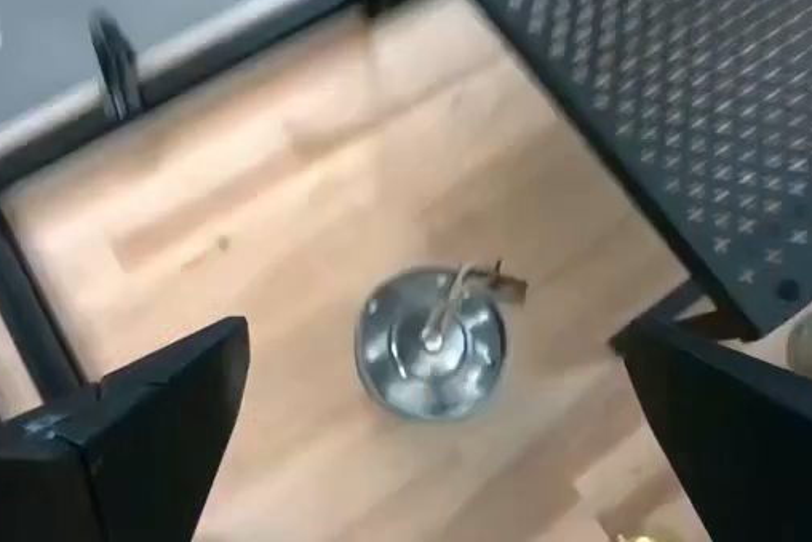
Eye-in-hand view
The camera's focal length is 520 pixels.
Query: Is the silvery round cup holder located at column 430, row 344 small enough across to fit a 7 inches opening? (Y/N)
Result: Y
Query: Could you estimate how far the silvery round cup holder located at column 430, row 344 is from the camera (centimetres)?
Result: 30.6 centimetres
